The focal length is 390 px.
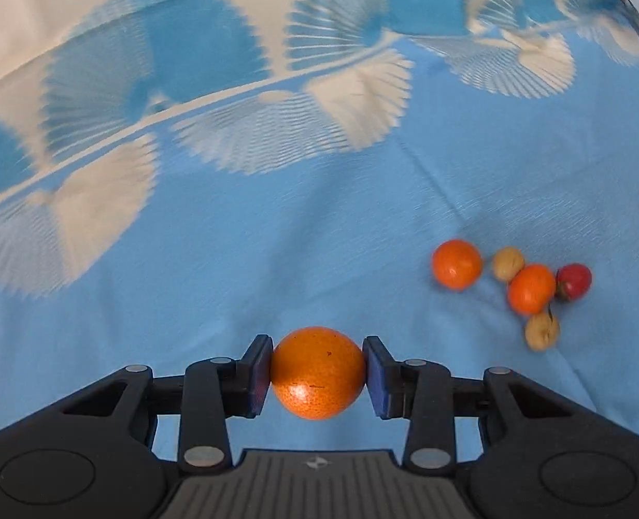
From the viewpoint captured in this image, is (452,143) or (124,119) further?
(124,119)

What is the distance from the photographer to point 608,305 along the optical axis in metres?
0.239

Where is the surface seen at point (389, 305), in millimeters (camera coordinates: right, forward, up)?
(48, 263, -32)

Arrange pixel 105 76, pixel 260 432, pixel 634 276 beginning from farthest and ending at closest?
1. pixel 105 76
2. pixel 634 276
3. pixel 260 432

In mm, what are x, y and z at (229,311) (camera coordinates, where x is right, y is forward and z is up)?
(-64, 267, -37)

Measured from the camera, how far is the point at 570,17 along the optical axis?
48.7cm

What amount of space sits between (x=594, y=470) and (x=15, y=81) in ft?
1.573

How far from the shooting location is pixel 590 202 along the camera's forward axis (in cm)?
28.9

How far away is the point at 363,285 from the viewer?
0.273 meters

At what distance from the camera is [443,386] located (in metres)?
0.089

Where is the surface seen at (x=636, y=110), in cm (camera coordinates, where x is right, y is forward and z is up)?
(41.4, 34.8, 19.2)

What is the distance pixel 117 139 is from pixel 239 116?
0.460 feet

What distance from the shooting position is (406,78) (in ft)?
1.204

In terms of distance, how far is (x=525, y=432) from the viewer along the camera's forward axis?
0.208 ft

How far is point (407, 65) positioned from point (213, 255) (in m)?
0.282

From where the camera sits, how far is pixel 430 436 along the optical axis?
0.068 meters

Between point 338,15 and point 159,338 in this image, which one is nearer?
point 159,338

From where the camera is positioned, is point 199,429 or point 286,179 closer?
point 199,429

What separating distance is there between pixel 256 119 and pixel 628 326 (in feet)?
1.264

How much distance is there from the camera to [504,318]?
0.815ft

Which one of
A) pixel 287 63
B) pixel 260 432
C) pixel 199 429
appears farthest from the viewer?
pixel 287 63

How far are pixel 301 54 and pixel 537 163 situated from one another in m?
0.281

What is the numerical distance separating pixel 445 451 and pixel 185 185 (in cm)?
32.9
